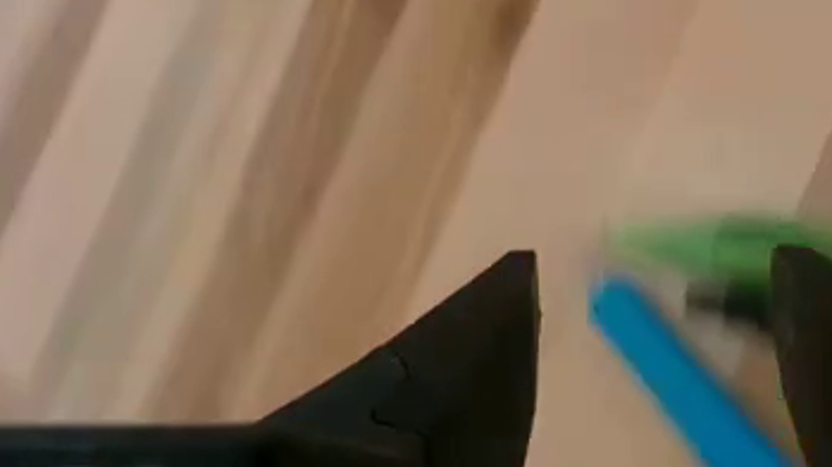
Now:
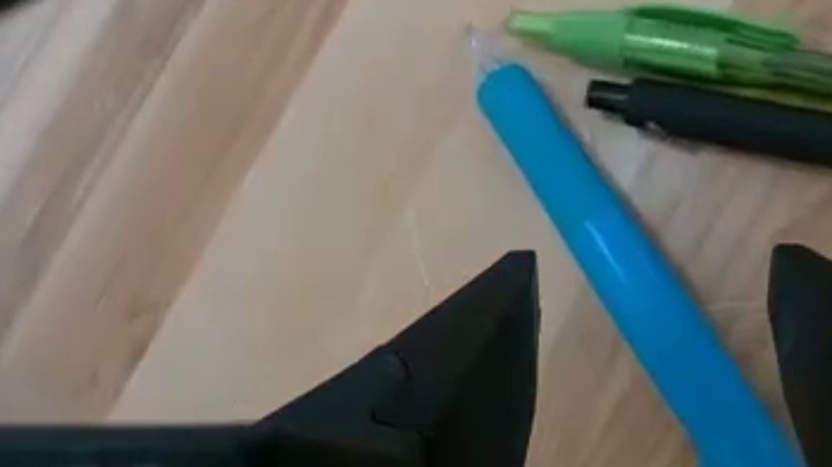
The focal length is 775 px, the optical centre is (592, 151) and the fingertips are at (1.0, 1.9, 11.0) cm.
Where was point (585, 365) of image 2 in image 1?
out of view
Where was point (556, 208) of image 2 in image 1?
[676, 409]
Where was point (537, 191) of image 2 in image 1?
[655, 397]
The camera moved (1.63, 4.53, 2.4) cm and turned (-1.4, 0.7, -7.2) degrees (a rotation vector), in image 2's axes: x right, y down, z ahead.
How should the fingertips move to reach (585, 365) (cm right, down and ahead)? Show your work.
Match in image 1: out of view, so can't triangulate
Depth ≈ 15.1 cm
Right of the camera = (x − centre x) × depth / focal length = (585 − 592) × 15.1 / 775 = -0.1 cm
Down from the camera = (y − centre y) × depth / focal length = (365 − 151) × 15.1 / 775 = 4.2 cm
From the fingertips = (right, down, depth) − fingertips = (-0.1, 4.2, 15.1) − (1.0, 1.9, 11.0) = (-1.1, 2.3, 4.1) cm
Between the fingers? no
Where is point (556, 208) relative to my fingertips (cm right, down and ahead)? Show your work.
Match in image 1: (676, 409)
Lens distortion: small
With the camera's turn undone = (676, 409) rotated by (1.4, -0.7, 7.2) degrees = (634, 396)
Shift in y = 396 − 208 = 188 px
Pixels from centre = 396 − 151 = 245 px
Depth = (focal length × move down − pixels from centre × move ahead) / shift = (775 × 4.53 − 245 × 2.4) / 188 = (3510.75 − 588) / 188 = 2922.75 / 188 = 15.5 cm
Right of the camera = (x − centre x) × depth / focal length = (556 − 592) × 15.5 / 775 = -0.7 cm
Down from the camera = (y − centre y) × depth / focal length = (208 − 151) × 15.5 / 775 = 1.1 cm
From the fingertips = (right, down, depth) − fingertips = (-0.7, 1.1, 15.5) − (1.0, 1.9, 11.0) = (-1.7, -0.8, 4.5) cm
Between the fingers? no
